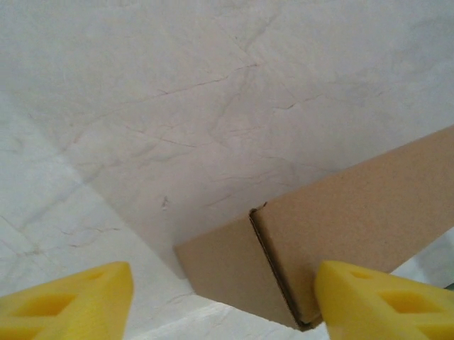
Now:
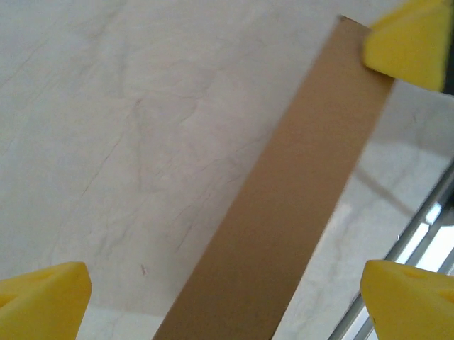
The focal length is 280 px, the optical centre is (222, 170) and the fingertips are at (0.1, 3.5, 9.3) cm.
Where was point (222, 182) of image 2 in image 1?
[276, 179]
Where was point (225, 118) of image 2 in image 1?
[307, 132]
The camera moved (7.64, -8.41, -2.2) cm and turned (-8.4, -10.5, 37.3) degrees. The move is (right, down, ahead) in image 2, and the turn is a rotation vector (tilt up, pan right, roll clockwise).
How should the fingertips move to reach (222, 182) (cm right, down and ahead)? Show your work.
Match in image 1: (276, 179)
Lens distortion: small
Corrected for the turn = (276, 179) rotated by (8.4, 10.5, -37.3) degrees = (310, 86)
Parallax in y = 86 − 182 = -96 px
Pixels from centre = 86 − 170 = -84 px
Depth = (focal length × move down − pixels from centre × move ahead) / parallax = (280 × (-8.41) − (-84) × (-2.2)) / (-96) = (-2354.8 − 184.8) / (-96) = -2539.6 / (-96) = 26.5 cm
Right of the camera = (x − centre x) × depth / focal length = (222 − 222) × 26.5 / 280 = 0.0 cm
Down from the camera = (y − centre y) × depth / focal length = (182 − 170) × 26.5 / 280 = 1.1 cm
From the fingertips = (right, down, depth) − fingertips = (0.0, 1.1, 26.5) − (0.1, 3.5, 9.3) = (-0.1, -2.4, 17.2) cm
Between the fingers? no
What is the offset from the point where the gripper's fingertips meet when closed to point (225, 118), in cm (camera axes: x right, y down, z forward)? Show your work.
Match in image 1: (307, 132)
Lens distortion: small
Corrected for the turn = (307, 132) rotated by (8.4, 10.5, -37.3) degrees = (308, 21)
Parallax in y = 21 − 118 = -97 px
Pixels from centre = 21 − 170 = -149 px
Depth = (focal length × move down − pixels from centre × move ahead) / parallax = (280 × (-8.41) − (-149) × (-2.2)) / (-97) = (-2354.8 − 327.8) / (-97) = -2682.6 / (-97) = 27.7 cm
Right of the camera = (x − centre x) × depth / focal length = (225 − 222) × 27.7 / 280 = 0.3 cm
Down from the camera = (y − centre y) × depth / focal length = (118 − 170) × 27.7 / 280 = -5.1 cm
From the fingertips = (right, down, depth) − fingertips = (0.3, -5.1, 27.7) − (0.1, 3.5, 9.3) = (0.2, -8.6, 18.4) cm
Between the fingers? no
